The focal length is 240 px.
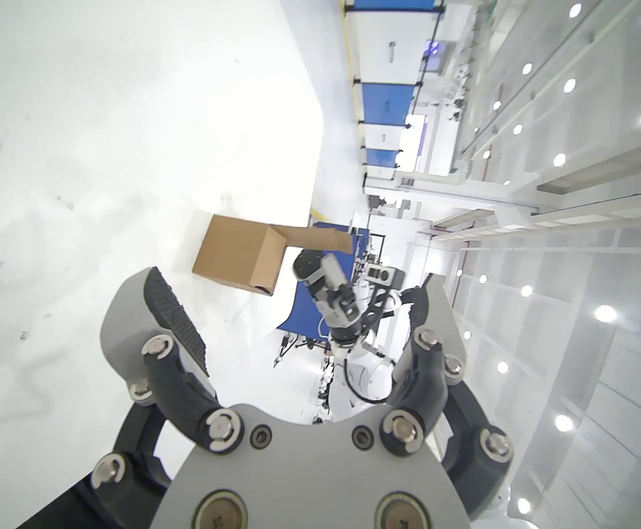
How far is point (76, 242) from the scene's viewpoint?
0.532 ft

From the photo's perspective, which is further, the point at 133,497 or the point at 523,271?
the point at 523,271

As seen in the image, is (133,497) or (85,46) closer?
(133,497)

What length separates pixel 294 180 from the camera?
1.806 feet

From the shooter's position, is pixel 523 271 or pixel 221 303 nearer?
pixel 221 303

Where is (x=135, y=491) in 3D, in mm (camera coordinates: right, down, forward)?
(-45, 56, 55)

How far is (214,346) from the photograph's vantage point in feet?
1.198

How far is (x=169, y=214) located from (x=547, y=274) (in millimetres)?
7274

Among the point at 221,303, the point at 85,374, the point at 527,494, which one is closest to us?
the point at 85,374

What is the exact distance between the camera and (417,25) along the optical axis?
8.643 feet

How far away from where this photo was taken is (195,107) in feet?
0.785

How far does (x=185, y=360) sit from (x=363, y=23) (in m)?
4.220

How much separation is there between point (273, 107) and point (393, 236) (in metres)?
7.321

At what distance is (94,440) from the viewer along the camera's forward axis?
0.650 ft

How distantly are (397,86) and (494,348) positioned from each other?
6.159 meters

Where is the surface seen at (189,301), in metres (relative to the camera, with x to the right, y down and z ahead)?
(-0.152, 0.038, 0.294)

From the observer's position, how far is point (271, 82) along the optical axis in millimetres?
368

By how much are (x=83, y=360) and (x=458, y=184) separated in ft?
23.059

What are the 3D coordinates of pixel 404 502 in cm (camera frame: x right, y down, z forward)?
(1.9, 4.8, 4.7)

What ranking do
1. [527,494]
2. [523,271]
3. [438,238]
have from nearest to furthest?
[527,494] → [523,271] → [438,238]

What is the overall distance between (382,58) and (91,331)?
4479 millimetres

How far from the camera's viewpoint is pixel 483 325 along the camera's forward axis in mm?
6263

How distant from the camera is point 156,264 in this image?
23.6 cm
